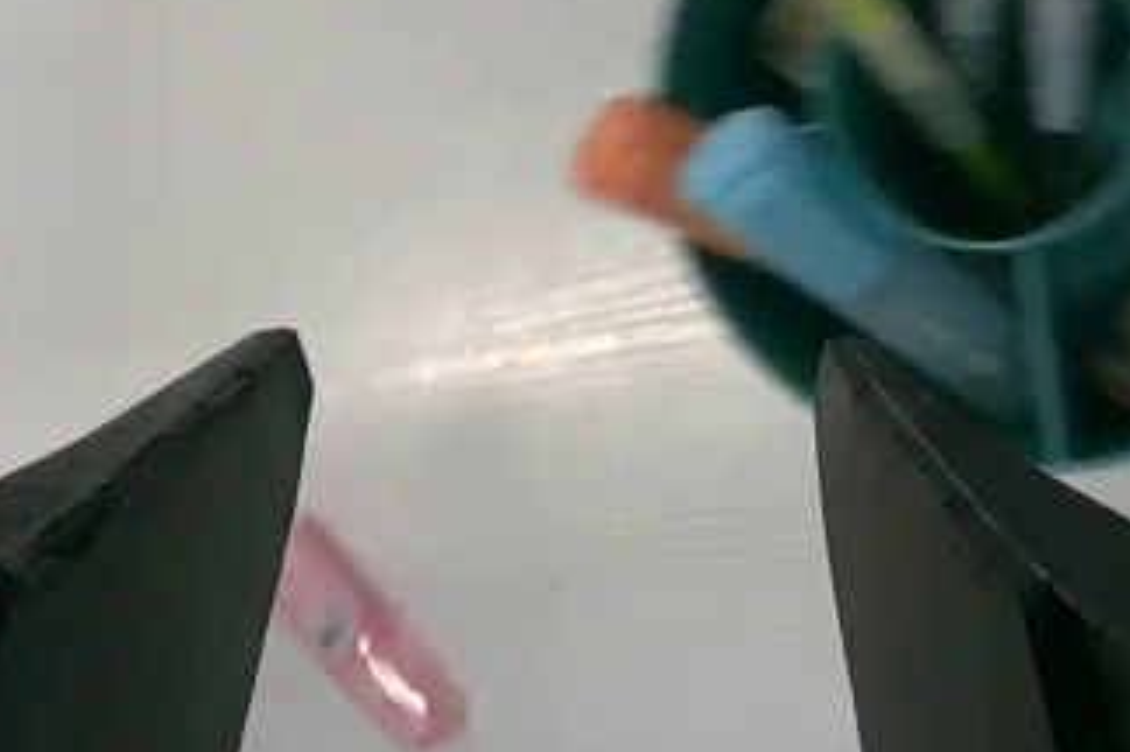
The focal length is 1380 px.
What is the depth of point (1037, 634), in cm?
7.2
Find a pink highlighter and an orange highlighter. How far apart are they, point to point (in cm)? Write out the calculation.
Pink highlighter: pixel (341, 617), depth: about 42.1 cm
Orange highlighter: pixel (634, 145), depth: about 26.6 cm
Difference in the image plane: about 16.5 cm
Depth difference = 42.1 - 26.6 = 15.5 cm
Distance = sqrt(difference in the image plane^2 + depth difference^2) = sqrt(16.5^2 + 15.5^2) = 22.6 cm
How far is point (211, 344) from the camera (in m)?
0.459
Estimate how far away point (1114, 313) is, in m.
0.284
